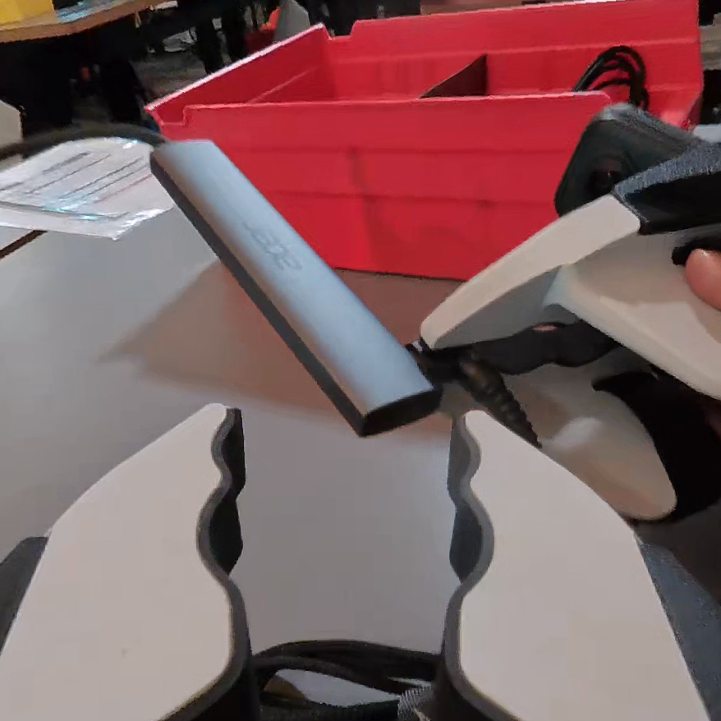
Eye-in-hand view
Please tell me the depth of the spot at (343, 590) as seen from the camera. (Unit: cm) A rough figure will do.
23 cm
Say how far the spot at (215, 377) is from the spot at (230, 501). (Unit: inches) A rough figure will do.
11 in
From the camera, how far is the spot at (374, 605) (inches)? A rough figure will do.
9 in
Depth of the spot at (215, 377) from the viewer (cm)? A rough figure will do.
36 cm
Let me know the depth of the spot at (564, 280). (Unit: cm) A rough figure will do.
15 cm
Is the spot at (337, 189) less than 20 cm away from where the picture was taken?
No
